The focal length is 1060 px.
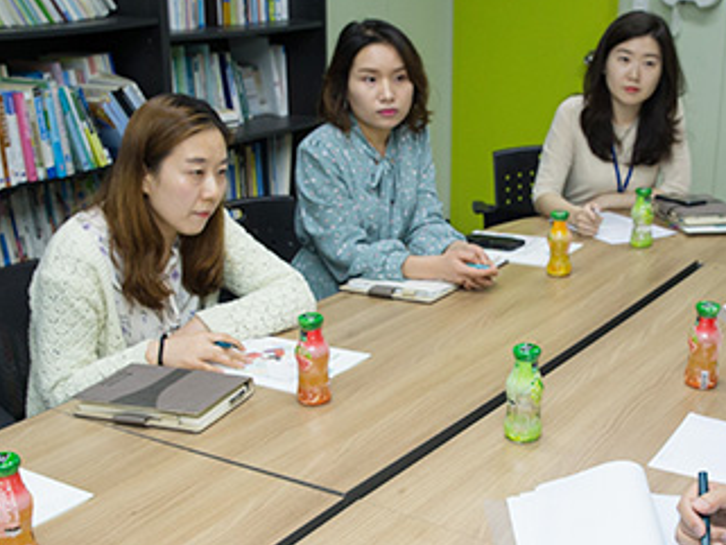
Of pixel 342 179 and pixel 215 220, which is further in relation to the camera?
pixel 342 179

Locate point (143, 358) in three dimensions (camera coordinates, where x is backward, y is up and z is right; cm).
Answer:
(-239, -19, -48)

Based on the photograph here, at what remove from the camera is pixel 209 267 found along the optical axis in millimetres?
2697

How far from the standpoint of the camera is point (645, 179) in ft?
13.0

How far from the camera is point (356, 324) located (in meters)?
2.68

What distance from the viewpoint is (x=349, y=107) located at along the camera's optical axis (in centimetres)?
326

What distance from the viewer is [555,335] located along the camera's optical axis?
2571mm

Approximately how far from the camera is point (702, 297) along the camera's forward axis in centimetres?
288

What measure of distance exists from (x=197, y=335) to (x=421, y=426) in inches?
23.9

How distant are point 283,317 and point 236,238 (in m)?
0.31

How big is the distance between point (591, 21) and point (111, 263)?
3.67 meters

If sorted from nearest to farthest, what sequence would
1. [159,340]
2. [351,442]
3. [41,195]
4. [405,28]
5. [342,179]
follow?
1. [351,442]
2. [159,340]
3. [342,179]
4. [41,195]
5. [405,28]

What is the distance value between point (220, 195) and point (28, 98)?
138cm

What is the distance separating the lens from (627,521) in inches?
60.4

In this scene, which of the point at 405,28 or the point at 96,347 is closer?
the point at 96,347

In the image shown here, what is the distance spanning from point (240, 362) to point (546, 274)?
1102 mm

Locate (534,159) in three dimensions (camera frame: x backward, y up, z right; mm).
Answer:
(-4158, 440, 676)

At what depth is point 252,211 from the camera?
3234 mm

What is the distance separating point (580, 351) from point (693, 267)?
874 millimetres

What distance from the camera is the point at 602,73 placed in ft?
12.7

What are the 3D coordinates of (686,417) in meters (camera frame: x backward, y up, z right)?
(-2.08, -0.29, 0.65)

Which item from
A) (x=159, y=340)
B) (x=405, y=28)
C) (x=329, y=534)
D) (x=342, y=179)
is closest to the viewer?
(x=329, y=534)

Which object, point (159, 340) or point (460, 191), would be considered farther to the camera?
point (460, 191)
